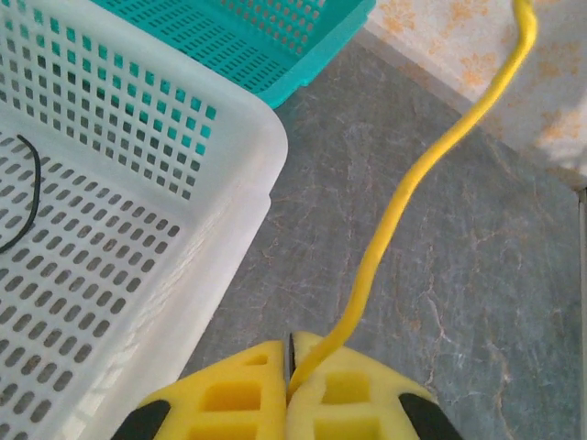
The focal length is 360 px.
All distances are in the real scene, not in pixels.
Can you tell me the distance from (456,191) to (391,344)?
21.4cm

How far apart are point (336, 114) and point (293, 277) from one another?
8.40 inches

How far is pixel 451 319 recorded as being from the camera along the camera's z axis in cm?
31.5

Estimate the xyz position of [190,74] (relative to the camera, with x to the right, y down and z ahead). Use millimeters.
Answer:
(-56, -83, 203)

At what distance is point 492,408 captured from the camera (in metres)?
0.284

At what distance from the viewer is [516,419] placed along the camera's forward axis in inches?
11.27

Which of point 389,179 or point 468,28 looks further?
point 468,28

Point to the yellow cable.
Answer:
(394, 220)

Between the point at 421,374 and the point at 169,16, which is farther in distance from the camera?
the point at 169,16

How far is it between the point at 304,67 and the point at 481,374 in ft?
0.925

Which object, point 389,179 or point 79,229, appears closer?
point 79,229

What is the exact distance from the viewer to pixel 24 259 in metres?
0.220

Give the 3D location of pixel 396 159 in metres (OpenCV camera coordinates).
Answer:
(0.121, -0.068, 0.404)

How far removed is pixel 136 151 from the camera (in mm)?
248

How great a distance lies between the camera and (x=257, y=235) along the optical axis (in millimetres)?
294

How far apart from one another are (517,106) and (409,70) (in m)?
0.166

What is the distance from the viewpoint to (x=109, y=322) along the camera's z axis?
0.713ft

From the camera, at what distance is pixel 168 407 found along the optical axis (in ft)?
0.196
